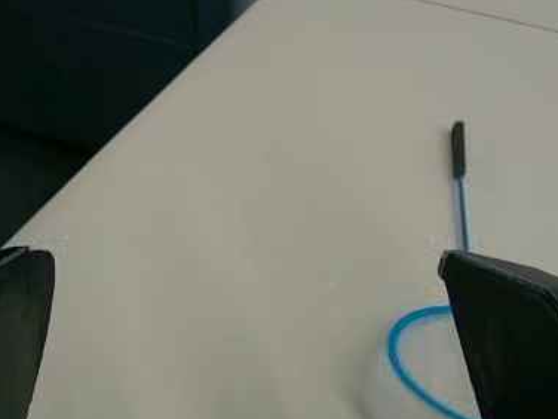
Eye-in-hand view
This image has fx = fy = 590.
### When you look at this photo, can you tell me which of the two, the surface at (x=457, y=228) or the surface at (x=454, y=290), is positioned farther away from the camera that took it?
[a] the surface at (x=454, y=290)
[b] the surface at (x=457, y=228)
b

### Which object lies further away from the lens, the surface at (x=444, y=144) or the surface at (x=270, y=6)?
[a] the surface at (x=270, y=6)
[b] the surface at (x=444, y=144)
a

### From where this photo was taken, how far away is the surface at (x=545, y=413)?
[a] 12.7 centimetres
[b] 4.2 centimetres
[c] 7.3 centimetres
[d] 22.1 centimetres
c

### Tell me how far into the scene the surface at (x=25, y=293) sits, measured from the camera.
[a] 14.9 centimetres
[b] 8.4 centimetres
b

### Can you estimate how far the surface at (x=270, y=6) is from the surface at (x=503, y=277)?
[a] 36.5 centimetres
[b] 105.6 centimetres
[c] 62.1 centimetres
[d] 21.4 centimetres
a

